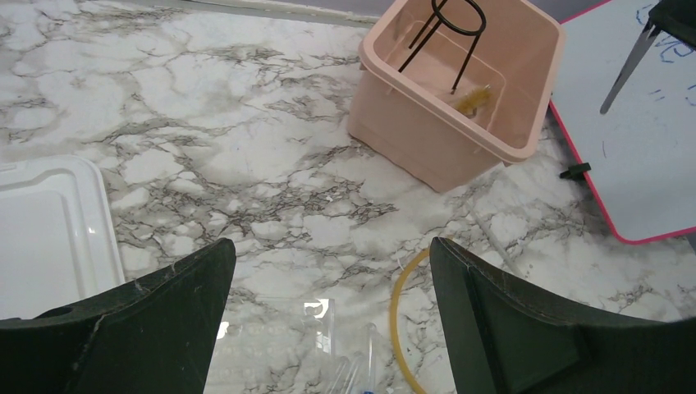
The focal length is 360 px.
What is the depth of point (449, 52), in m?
0.588
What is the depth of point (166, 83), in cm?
43.5
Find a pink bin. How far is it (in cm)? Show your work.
Pixel: (446, 147)
Opposite edges: (362, 78), (547, 105)
Apparent size = sqrt((547 - 362)^2 + (105 - 78)^2) = 187 px
Actual size: about 21.8 cm
Depth = focal length * actual size / apparent size = 360 * 21.8 / 187 = 42.0 cm
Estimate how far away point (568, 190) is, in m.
0.580
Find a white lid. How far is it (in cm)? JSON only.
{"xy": [61, 267], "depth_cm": 31.2}
